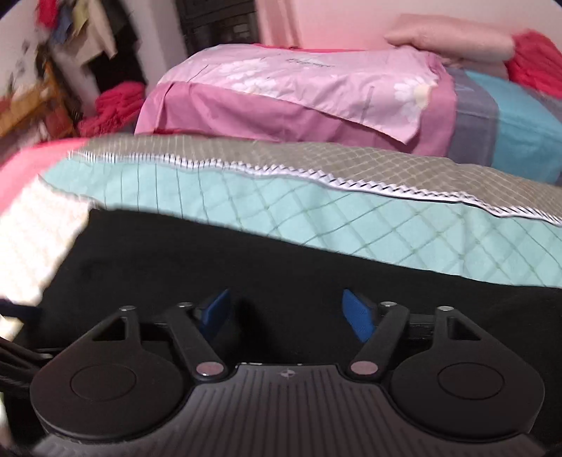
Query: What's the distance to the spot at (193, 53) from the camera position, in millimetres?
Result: Roughly 1560 mm.
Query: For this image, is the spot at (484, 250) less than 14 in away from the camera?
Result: yes
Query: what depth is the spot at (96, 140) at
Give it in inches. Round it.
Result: 18 in.
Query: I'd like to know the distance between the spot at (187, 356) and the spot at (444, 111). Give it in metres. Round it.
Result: The distance is about 0.68 m.
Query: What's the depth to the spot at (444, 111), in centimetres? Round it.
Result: Around 50 cm.
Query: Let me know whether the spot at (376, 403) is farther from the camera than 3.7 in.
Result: no
